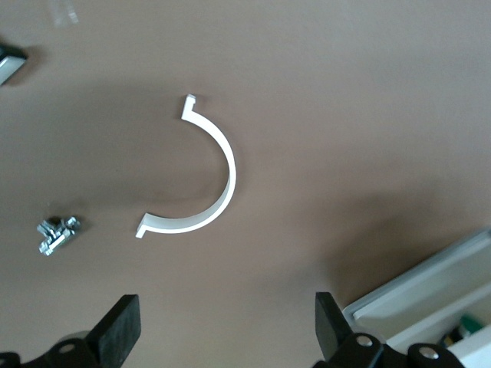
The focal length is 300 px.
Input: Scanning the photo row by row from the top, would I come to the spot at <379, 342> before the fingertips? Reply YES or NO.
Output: NO
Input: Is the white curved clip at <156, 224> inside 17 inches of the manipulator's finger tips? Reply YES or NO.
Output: YES
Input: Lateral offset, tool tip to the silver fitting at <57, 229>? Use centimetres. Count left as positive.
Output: +23.3
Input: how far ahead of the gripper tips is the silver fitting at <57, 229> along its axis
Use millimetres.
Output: 212
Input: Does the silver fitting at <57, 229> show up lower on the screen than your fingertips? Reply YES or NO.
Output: NO
